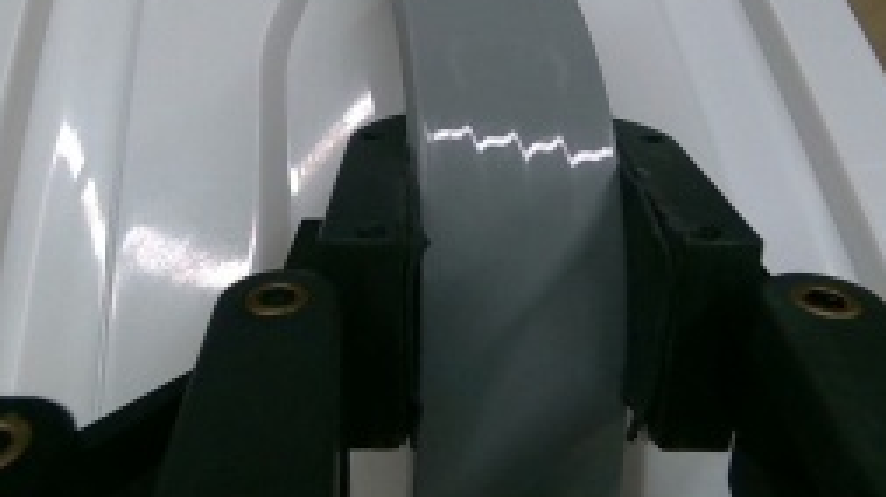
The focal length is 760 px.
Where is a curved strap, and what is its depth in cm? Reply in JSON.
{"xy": [520, 439], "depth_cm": 8.1}
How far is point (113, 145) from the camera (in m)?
0.154
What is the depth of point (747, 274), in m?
0.074
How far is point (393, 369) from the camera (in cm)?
7.6
